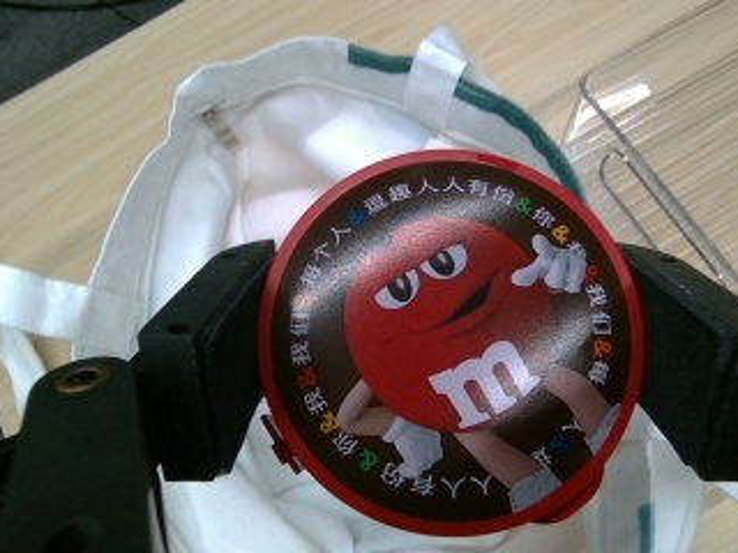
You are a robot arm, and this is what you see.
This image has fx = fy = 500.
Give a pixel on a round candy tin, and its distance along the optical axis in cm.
(x=453, y=342), 8.0 cm
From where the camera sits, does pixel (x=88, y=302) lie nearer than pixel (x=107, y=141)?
Yep
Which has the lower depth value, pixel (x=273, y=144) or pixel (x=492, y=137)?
Pixel (x=492, y=137)
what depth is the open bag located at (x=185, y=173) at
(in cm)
26.5 cm
